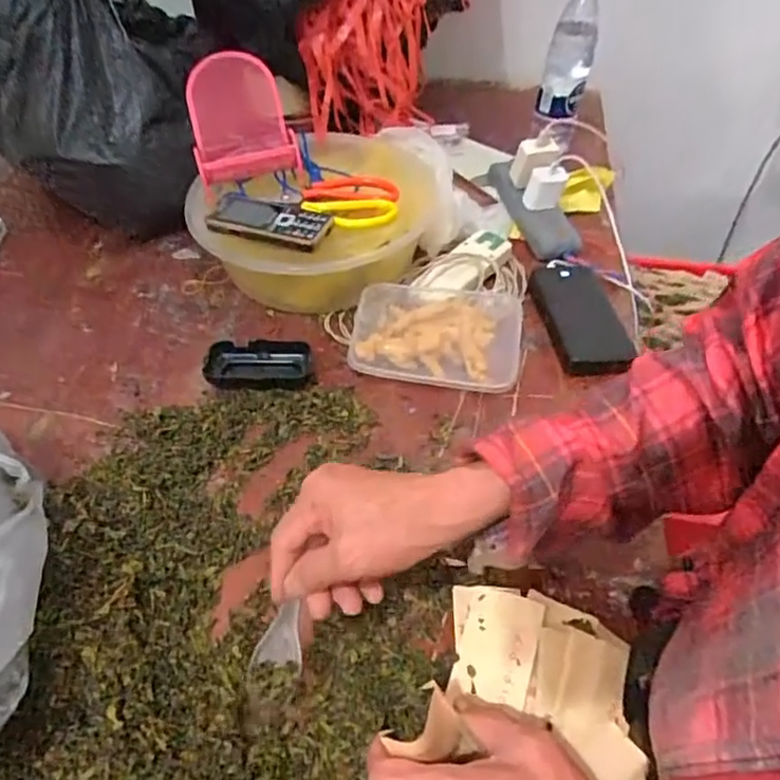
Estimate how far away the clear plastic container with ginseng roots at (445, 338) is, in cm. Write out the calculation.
Opposite edges: (353, 326), (521, 345)
Actual span ~ 18.0 cm
Span in the image = sqrt((521 - 353)**2 + (345 - 326)**2) = 169 px
Focal length ~ 610 px
Depth = focal length * actual span / span in the image = 610 * 18.0 / 169 = 65.0 cm
